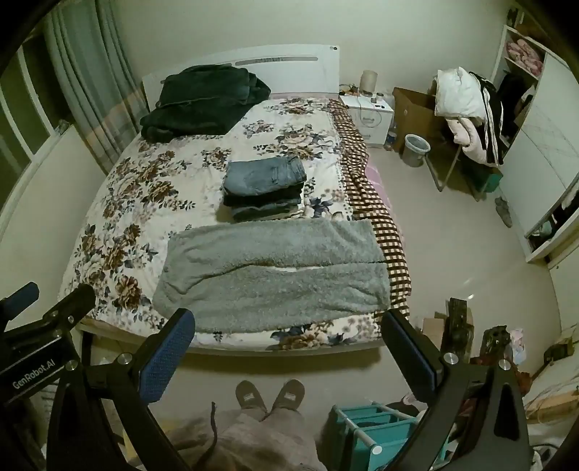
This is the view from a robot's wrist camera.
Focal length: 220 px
<question>Depth estimate for pixel 418,107, please. Answer in mm. Reply in plain English.</question>
<answer>About 1391 millimetres.</answer>
<question>Depth estimate for pixel 422,316, please. Answer in mm. Reply in plain English.</question>
<answer>About 1129 millimetres.</answer>
<question>Depth estimate for pixel 418,358, please. Answer in mm. Reply in plain English.</question>
<answer>About 77 millimetres.</answer>
<question>Depth estimate for pixel 396,178, please. Answer in mm. Reply in plain English.</question>
<answer>About 1713 millimetres.</answer>
<question>Depth estimate for pixel 392,198, please. Answer in mm. Reply in plain English.</question>
<answer>About 1600 millimetres.</answer>
<question>Depth estimate for pixel 235,310, please. Answer in mm. Reply in plain English.</question>
<answer>About 733 millimetres.</answer>
<question>Is it more than 1000 millimetres from the camera to pixel 231,315?</question>
<answer>No.</answer>
